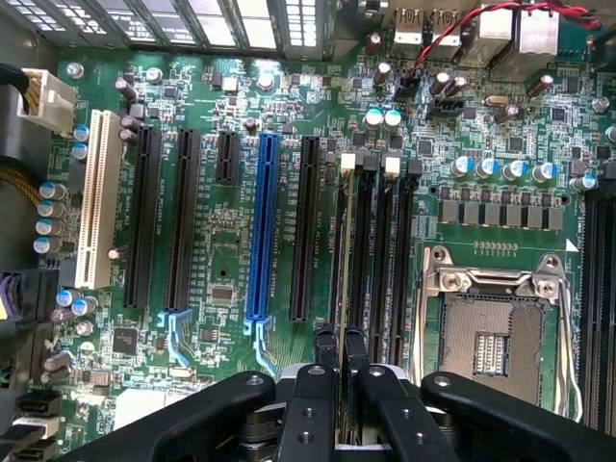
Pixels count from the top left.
**Question:** what is distance of the open CPU socket at column 491, row 337 to the camera
**Answer:** ~18.4 cm.

**Question:** what is distance of the motherboard at column 222, row 261 to the camera
**Answer:** ~19.1 cm.

**Question:** what is distance of the ram at column 342, row 250 to the camera
**Answer:** ~18.8 cm.

**Question:** what is distance of the white end clip at column 348, row 164 to the camera
**Answer:** ~17.3 cm.

